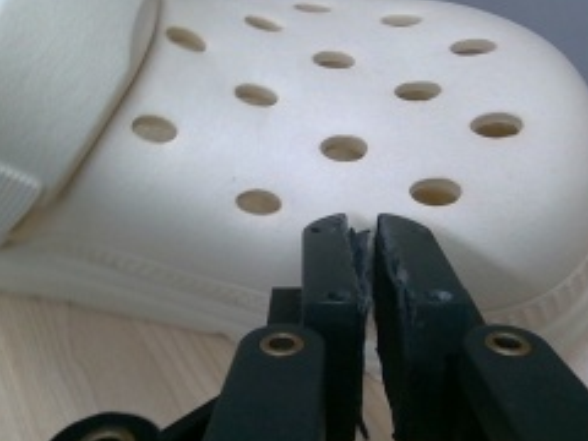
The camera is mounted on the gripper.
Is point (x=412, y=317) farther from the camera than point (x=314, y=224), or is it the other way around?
Point (x=314, y=224) lies farther out.

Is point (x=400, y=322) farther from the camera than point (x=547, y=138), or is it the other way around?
Point (x=547, y=138) lies farther out.

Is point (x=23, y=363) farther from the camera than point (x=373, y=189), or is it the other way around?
Point (x=23, y=363) lies farther out.

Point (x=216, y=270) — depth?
The camera is 11.9 cm from point (x=216, y=270).

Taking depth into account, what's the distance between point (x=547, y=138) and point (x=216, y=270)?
Looks like 7.3 cm.

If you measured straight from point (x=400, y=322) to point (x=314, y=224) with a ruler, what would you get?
Roughly 2.9 cm in a straight line.

